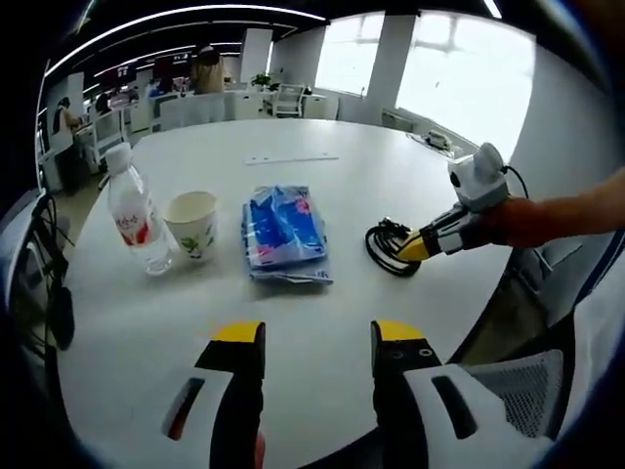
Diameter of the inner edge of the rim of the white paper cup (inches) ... 2.4
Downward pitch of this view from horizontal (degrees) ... 41
